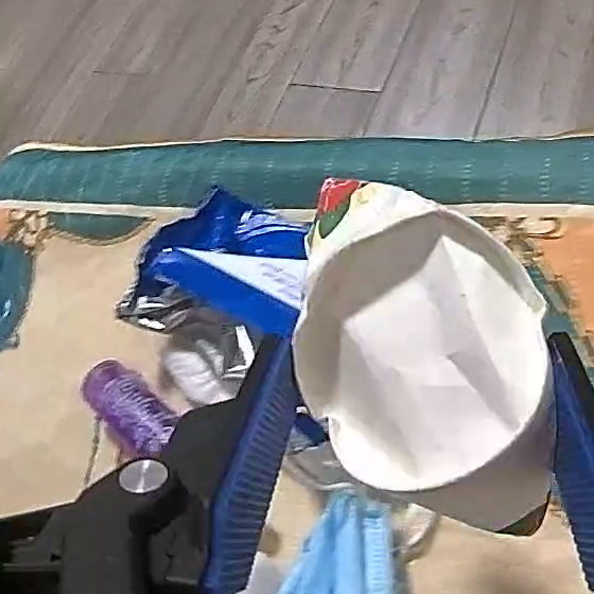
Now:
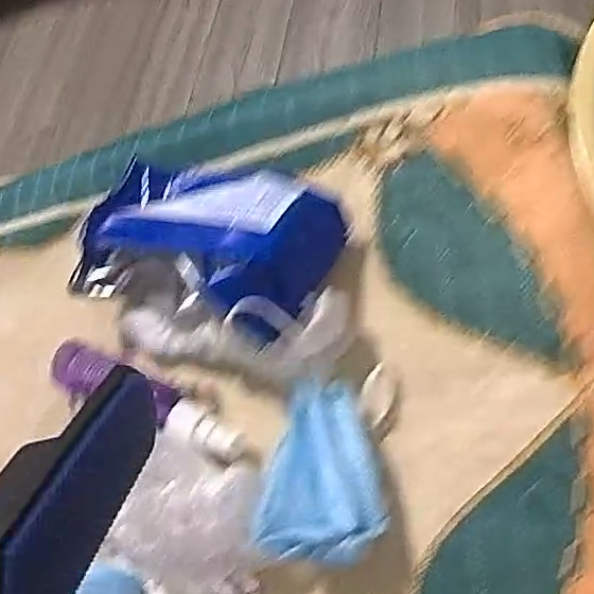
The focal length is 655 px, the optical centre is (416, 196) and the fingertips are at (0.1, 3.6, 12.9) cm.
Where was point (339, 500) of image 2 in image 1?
out of view
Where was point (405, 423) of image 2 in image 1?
[437, 553]
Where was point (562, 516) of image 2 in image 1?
out of view
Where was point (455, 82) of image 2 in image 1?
[581, 194]
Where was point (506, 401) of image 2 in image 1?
[546, 563]
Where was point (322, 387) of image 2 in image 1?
[362, 504]
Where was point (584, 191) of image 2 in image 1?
out of view
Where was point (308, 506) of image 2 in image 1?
out of view
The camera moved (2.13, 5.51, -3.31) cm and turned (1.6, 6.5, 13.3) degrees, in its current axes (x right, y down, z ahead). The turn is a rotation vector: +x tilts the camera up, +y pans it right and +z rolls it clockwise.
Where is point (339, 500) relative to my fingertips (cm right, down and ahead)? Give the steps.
Match in image 1: out of view, so can't triangulate
Depth by eye ≈ 24.0 cm
Right of the camera ≈ -3.1 cm
Down from the camera ≈ 12.2 cm
Offset = (right, down, depth) − fingertips = (-3.1, 12.2, 24.0) − (0.1, 3.6, 12.9) = (-3.2, 8.6, 11.1) cm
Between the fingers? no
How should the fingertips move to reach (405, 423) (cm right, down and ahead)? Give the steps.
Match in image 1: (437, 553)
Lens distortion: too large to triangulate
Depth by eye ≈ 27.9 cm
Right of the camera ≈ -0.5 cm
Down from the camera ≈ 10.1 cm
Offset = (right, down, depth) − fingertips = (-0.5, 10.1, 27.9) − (0.1, 3.6, 12.9) = (-0.6, 6.5, 15.0) cm
Between the fingers? no
